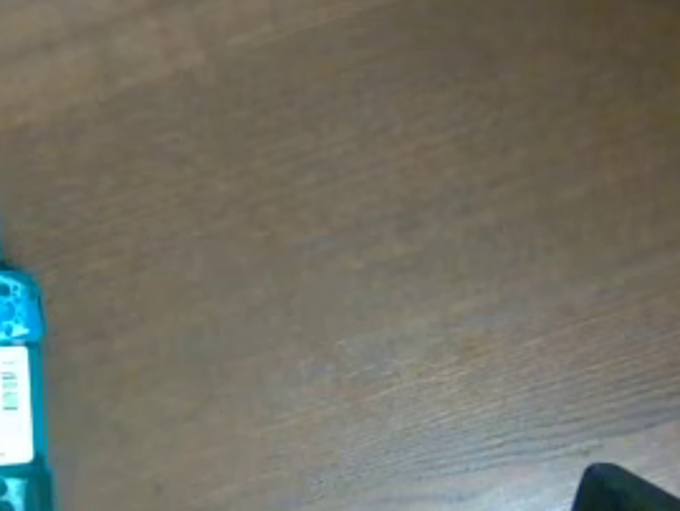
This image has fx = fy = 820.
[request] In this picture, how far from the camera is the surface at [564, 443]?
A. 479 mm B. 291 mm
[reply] A
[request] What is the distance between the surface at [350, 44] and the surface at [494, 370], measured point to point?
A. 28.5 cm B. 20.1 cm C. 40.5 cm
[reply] B
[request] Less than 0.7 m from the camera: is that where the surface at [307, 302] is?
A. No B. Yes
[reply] B
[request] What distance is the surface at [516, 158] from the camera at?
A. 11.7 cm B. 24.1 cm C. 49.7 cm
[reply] C
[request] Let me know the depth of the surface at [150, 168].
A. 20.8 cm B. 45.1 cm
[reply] B
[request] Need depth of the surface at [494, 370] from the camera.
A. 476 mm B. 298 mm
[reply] A
